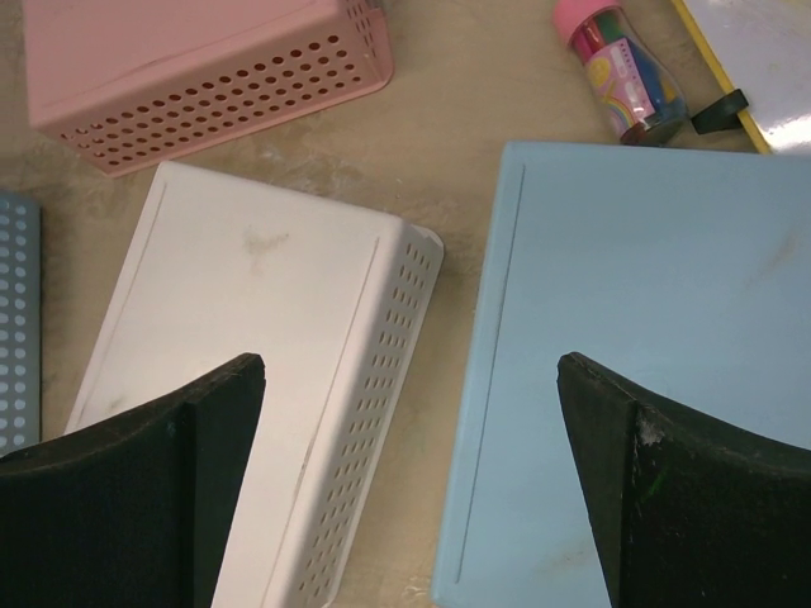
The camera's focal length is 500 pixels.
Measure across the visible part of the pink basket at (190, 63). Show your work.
Real size ≈ 28.2 cm
Opposite edges: (27, 88), (383, 88)
Apparent size = 383 − 27 = 356 px
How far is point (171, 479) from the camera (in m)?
0.09
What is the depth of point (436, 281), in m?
0.38
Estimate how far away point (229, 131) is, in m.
0.43
